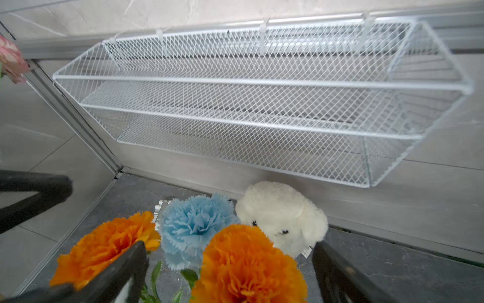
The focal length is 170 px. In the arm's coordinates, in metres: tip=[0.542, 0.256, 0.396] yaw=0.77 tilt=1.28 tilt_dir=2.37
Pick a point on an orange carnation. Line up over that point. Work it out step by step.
Orange carnation: at (101, 246)
Where the gripper would land: (237, 259)
Error right in the picture ≈ -0.101 m
Error up in the picture ≈ 0.010 m
Picture right, in the arm's axes = (cos(yaw), sin(yaw)) = (cos(0.77), sin(0.77)) = (0.718, 0.696)
Picture up, in the arm's axes = (-sin(yaw), cos(yaw)) = (-0.696, 0.718)
Move = error right × picture right + error up × picture up = -0.101 × (0.718, 0.696) + 0.010 × (-0.696, 0.718) = (-0.079, -0.063) m
Goal = tip + move = (0.542, 0.256) + (-0.079, -0.063) = (0.463, 0.193) m
Length of the move = √((-0.079)² + (-0.063)²) = 0.101 m
Lined up before moving (within 0.02 m)? 0.101 ≥ 0.02, so no
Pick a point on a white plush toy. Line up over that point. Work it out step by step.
White plush toy: at (273, 207)
Where the gripper would land: (237, 259)
Error right in the picture ≈ 0.049 m
Error up in the picture ≈ 0.110 m
Picture right, in the arm's axes = (cos(yaw), sin(yaw)) = (cos(0.77), sin(0.77)) = (0.718, 0.696)
Picture up, in the arm's axes = (-sin(yaw), cos(yaw)) = (-0.696, 0.718)
Move = error right × picture right + error up × picture up = 0.049 × (0.718, 0.696) + 0.110 × (-0.696, 0.718) = (-0.041, 0.113) m
Goal = tip + move = (0.542, 0.256) + (-0.041, 0.113) = (0.501, 0.369) m
Length of the move = √((-0.041)² + 0.113²) = 0.120 m
Lined up before moving (within 0.02 m)? 0.120 ≥ 0.02, so no
